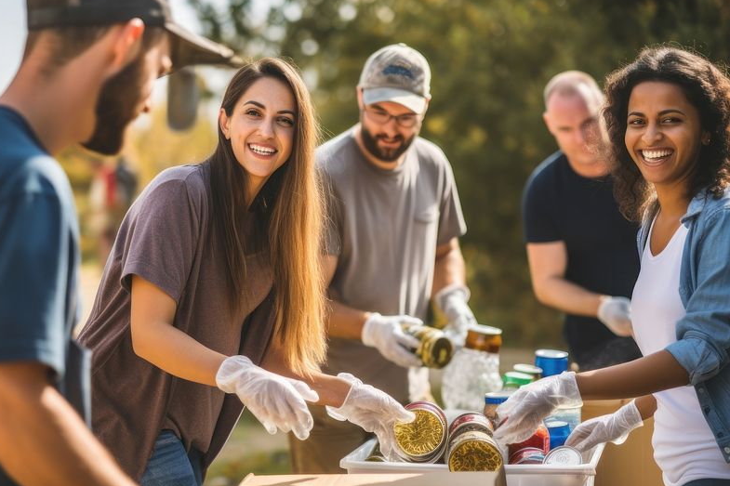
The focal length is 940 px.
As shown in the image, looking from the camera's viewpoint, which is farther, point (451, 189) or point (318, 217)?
point (451, 189)

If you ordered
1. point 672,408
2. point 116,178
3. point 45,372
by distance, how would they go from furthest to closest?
point 116,178
point 672,408
point 45,372

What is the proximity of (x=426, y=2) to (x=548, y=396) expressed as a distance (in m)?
9.00

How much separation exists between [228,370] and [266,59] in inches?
40.5

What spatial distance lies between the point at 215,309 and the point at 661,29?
16.3 feet

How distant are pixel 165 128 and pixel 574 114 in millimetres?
20464

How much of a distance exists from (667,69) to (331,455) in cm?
215

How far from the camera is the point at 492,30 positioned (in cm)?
984

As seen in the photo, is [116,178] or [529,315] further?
[116,178]

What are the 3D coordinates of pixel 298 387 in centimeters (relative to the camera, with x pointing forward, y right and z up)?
(247, -18, -38)

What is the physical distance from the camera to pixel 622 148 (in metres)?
2.73

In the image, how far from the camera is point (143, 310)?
93.2 inches

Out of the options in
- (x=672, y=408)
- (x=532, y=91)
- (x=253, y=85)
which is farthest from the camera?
(x=532, y=91)

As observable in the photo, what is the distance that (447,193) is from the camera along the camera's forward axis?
4.32m

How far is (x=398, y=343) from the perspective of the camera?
3.58m

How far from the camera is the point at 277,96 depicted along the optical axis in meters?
2.83

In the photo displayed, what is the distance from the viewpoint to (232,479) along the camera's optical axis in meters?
6.54

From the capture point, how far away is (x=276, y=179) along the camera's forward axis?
2846 mm

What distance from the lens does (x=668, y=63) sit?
8.03 ft

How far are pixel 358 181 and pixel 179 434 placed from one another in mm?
1648

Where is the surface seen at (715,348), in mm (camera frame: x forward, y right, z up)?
(2099, 774, -234)

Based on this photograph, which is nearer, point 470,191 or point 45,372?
point 45,372

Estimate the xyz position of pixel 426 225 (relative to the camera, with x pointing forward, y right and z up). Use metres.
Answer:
(4.11, 0.27, 0.08)
